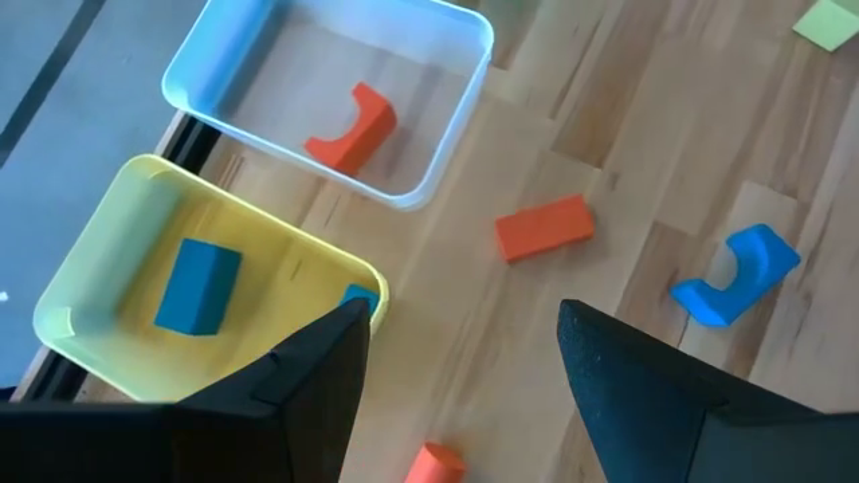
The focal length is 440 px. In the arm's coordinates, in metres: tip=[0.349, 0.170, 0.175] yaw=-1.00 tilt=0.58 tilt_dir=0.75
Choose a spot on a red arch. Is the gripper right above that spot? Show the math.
Red arch: at (356, 132)
Where the gripper would land: (482, 334)
Error right in the image ≈ -0.079 m
Error up in the image ≈ 0.132 m
Image right, in the arm's axes = (cos(yaw), sin(yaw)) = (cos(-1.00), sin(-1.00)) = (0.540, -0.841)
Image up, in the arm's axes = (-sin(yaw), cos(yaw)) = (0.841, 0.540)
Move = error right × image right + error up × image up = -0.079 × (0.540, -0.841) + 0.132 × (0.841, 0.540) = (0.068, 0.138) m
Goal = tip + move = (0.349, 0.170) + (0.068, 0.138) = (0.417, 0.308) m
Distance to move = √(0.068² + 0.138²) = 0.154 m
Lined up (within 0.02 m)? 0.154 ≥ 0.02, so no
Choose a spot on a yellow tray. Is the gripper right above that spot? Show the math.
Yellow tray: at (94, 290)
Where the gripper would land: (482, 334)
Error right in the image ≈ -0.254 m
Error up in the image ≈ 0.029 m
Image right, in the arm's axes = (cos(yaw), sin(yaw)) = (cos(-1.00), sin(-1.00)) = (0.540, -0.841)
Image up, in the arm's axes = (-sin(yaw), cos(yaw)) = (0.841, 0.540)
Move = error right × image right + error up × image up = -0.254 × (0.540, -0.841) + 0.029 × (0.841, 0.540) = (-0.113, 0.229) m
Goal = tip + move = (0.349, 0.170) + (-0.113, 0.229) = (0.236, 0.399) m
Distance to move = √((-0.113)² + 0.229²) = 0.255 m
Lined up (within 0.02 m)? 0.255 ≥ 0.02, so no
